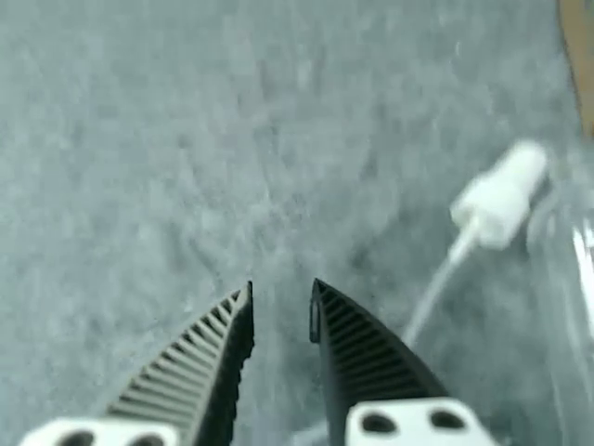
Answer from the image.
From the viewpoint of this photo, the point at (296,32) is 20.6 cm away.
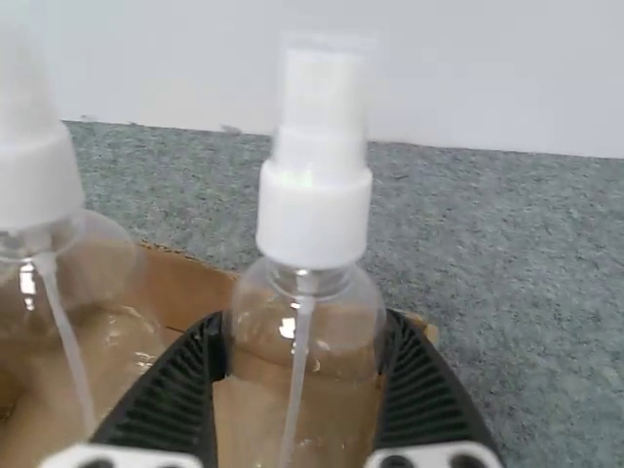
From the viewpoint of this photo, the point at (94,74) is 27.2 cm away.
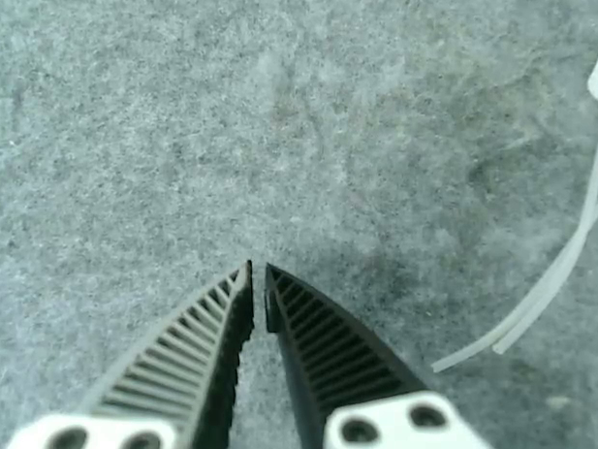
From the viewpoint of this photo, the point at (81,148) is 18.3 cm away.
